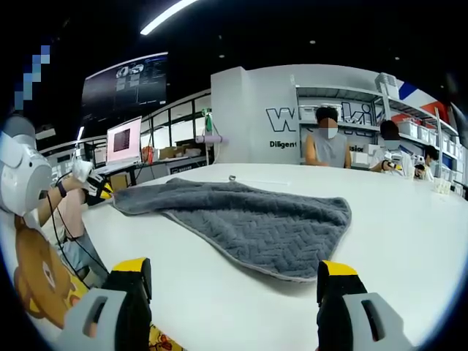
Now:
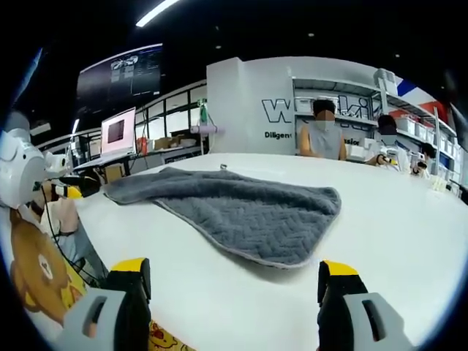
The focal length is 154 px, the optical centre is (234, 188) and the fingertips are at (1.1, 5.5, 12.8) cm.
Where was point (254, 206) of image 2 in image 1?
[267, 219]
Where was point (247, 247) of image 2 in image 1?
[263, 262]
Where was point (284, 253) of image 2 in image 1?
[300, 266]
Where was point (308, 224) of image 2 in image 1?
[321, 236]
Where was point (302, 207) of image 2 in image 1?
[313, 219]
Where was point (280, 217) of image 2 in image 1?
[293, 230]
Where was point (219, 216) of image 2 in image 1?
[232, 230]
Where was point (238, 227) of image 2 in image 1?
[252, 241]
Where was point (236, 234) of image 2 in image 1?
[251, 249]
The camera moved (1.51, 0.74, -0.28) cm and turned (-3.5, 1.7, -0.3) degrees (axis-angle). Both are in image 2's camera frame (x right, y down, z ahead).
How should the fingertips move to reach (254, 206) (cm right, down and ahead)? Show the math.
Match in image 1: (267, 219)
Lens distortion: small
Without the rotation = (267, 219) rotated by (3.5, -1.7, 0.3) degrees = (262, 209)
Shift in x = 262 − 254 = 8 px, too small to triangulate
Depth by eye ≈ 30.5 cm
Right of the camera = (x − centre x) × depth ÷ focal length = (254 − 234) × 30.5 ÷ 154 = 4.0 cm
Down from the camera = (y − centre y) × depth ÷ focal length = (206 − 188) × 30.5 ÷ 154 = 3.6 cm
Offset = (right, down, depth) − fingertips = (4.0, 3.6, 30.5) − (1.1, 5.5, 12.8) = (2.9, -1.9, 17.7) cm
Between the fingers? no
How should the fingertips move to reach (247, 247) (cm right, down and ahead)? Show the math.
Match in image 1: (263, 262)
Lens distortion: too large to triangulate
Depth by eye ≈ 19.3 cm
Right of the camera ≈ 1.7 cm
Down from the camera ≈ 7.9 cm
Offset = (right, down, depth) − fingertips = (1.7, 7.9, 19.3) − (1.1, 5.5, 12.8) = (0.6, 2.4, 6.5) cm
Between the fingers? no
